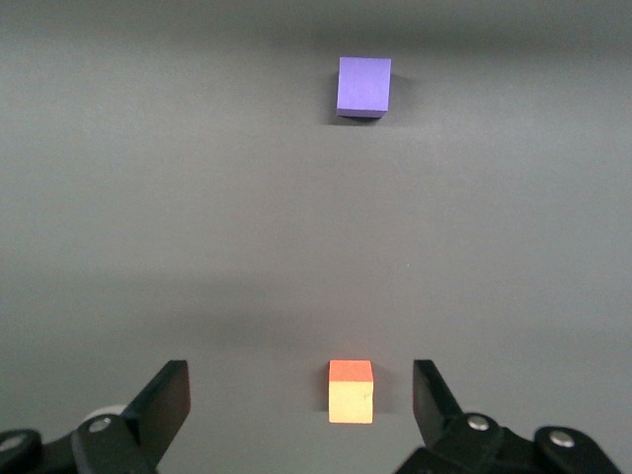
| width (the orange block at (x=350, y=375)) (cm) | 5.9 |
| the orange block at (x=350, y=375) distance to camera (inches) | 21.2 |
